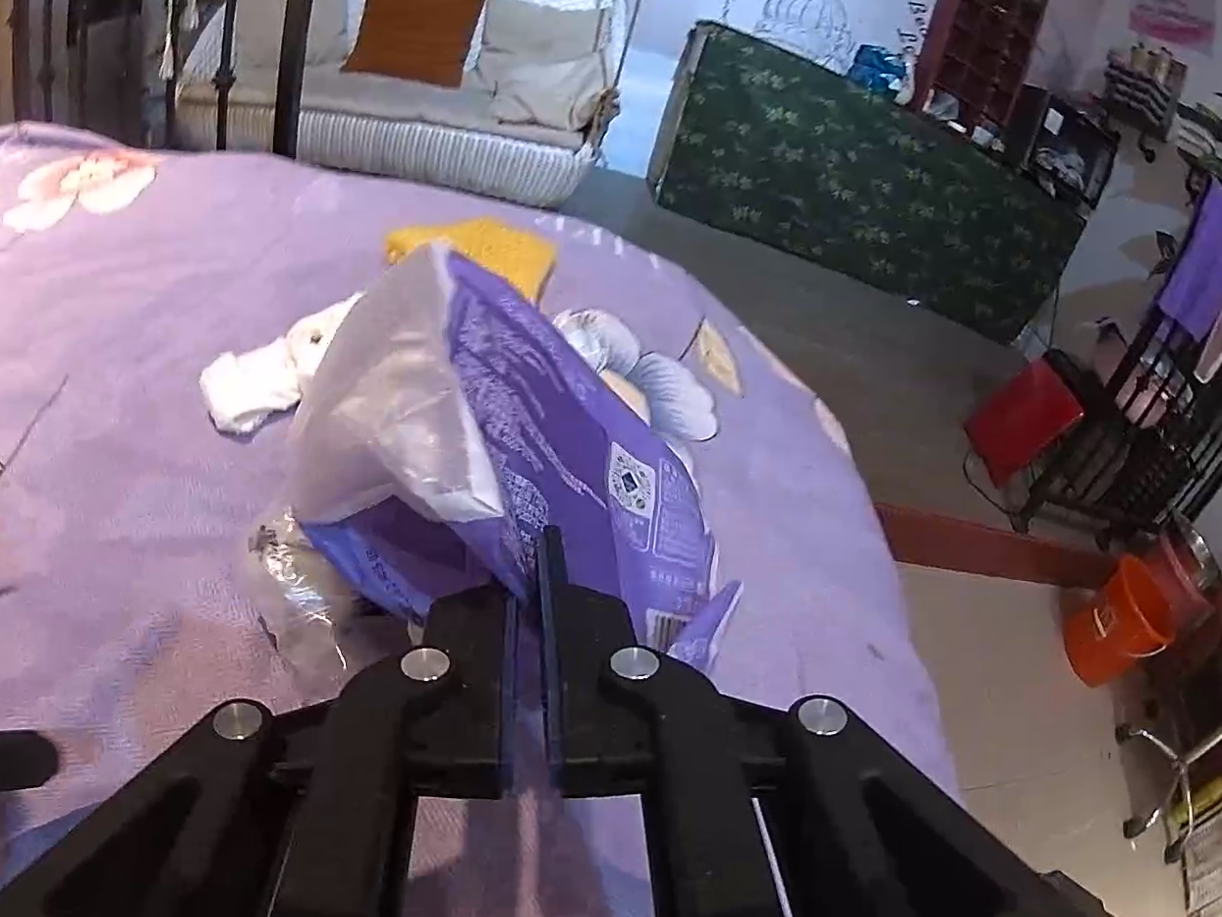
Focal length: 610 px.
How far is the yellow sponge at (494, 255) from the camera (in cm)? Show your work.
Physical size ≈ 10.0 cm
Endpoints: (397, 229), (549, 270)
Size in the image = √((549 - 397)² + (270 - 229)²) = 157 px
Distance from the camera = focal length · physical size / size in the image = 610 · 10.0 / 157 = 38.9 cm
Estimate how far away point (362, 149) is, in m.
1.312
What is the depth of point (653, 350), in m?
0.360
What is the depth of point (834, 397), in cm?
140.6
